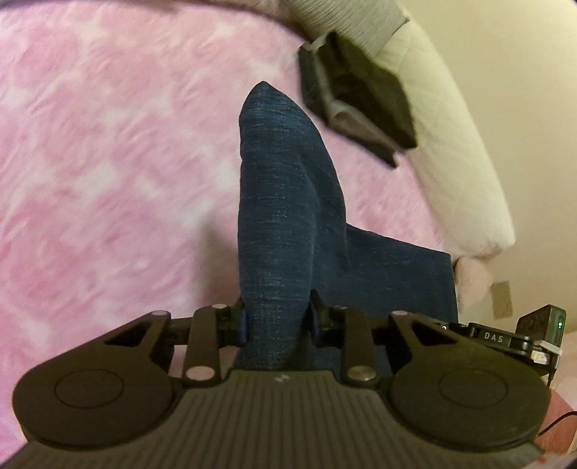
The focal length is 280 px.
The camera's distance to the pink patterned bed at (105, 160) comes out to 0.25 meters.
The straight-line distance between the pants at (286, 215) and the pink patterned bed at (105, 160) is 0.24 meters.
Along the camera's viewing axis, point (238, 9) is 0.49 meters out.
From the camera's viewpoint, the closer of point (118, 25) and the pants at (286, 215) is the pants at (286, 215).
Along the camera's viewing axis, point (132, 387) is 0.05 meters out.
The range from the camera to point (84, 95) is 0.24 meters.
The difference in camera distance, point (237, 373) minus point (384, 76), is -0.54 meters.
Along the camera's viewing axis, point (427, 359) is 0.06 meters out.
